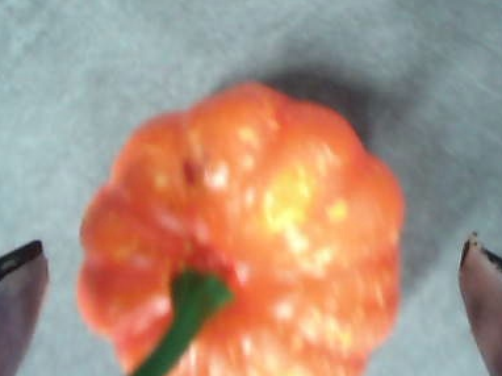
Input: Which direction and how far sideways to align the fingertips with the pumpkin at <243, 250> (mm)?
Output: Left: 3 mm
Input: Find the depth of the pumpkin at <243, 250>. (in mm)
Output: 132 mm
